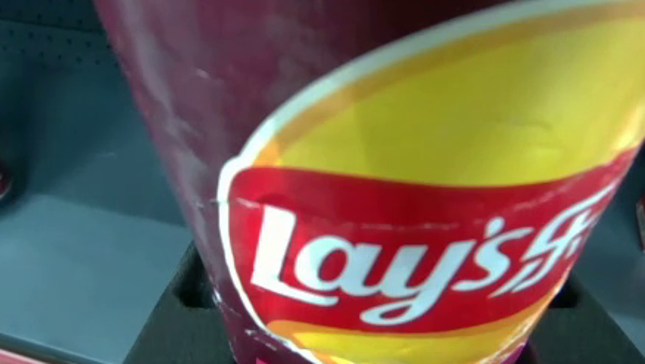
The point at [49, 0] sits 466 mm from the camera.
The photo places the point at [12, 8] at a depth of 484 mm.
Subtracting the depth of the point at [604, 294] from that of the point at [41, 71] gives 177 mm.
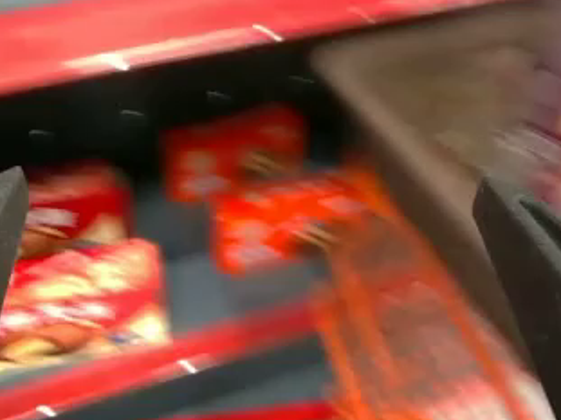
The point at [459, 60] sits 466 mm from the camera.
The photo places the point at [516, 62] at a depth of 485 mm.
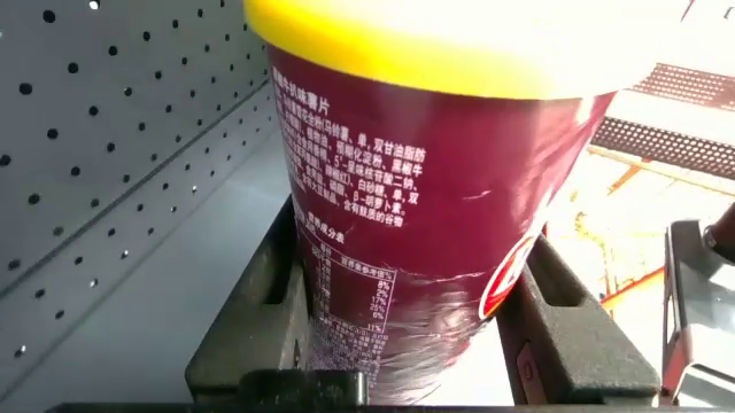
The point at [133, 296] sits 247 mm from the camera.
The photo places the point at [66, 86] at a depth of 183 mm.
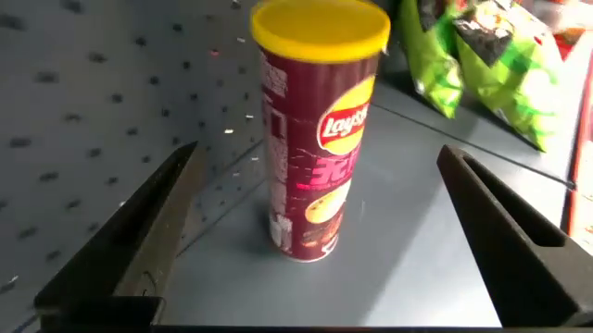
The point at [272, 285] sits 251 mm from the camera.
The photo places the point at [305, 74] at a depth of 140 mm.
